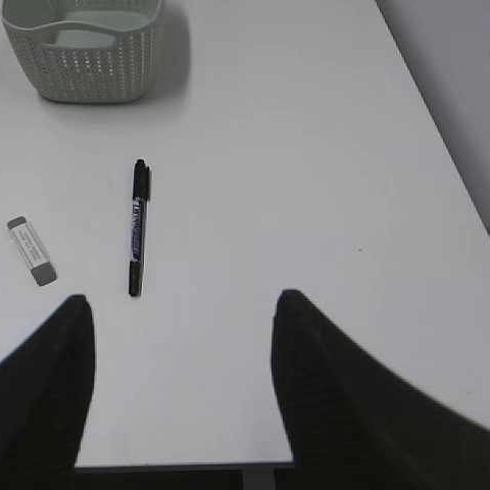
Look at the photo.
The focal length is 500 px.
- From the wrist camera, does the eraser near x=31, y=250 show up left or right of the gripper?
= left
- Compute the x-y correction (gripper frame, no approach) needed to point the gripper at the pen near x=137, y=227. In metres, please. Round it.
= 0.04 left; 0.10 down
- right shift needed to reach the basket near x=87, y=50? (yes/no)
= no
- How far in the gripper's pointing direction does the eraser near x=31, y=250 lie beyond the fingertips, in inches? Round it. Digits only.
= 10
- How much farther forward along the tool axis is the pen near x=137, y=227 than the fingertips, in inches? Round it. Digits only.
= 11
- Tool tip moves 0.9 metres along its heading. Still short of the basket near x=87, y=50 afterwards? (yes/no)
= no
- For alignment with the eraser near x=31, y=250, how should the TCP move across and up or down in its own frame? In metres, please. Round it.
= 0.12 left; 0.10 down
